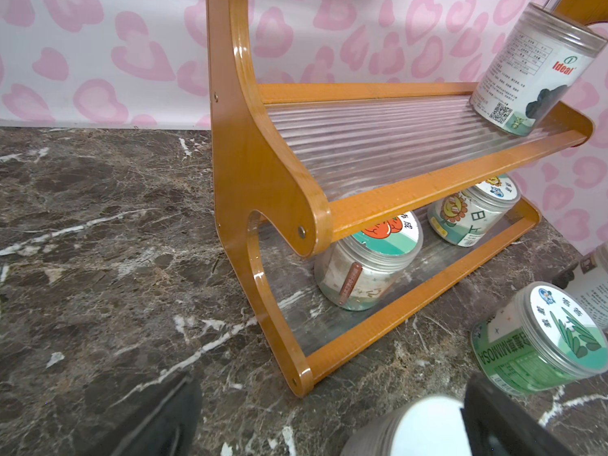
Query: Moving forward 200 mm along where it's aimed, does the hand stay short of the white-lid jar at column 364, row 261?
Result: No
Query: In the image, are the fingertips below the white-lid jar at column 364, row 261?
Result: Yes
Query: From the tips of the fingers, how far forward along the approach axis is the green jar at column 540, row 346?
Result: 112 mm
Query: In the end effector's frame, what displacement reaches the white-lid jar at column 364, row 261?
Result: 28 mm right, 35 mm down, 128 mm forward
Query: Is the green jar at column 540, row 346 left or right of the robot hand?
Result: Right
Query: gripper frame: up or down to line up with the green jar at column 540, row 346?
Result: Down
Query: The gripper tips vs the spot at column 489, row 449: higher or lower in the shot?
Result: Higher
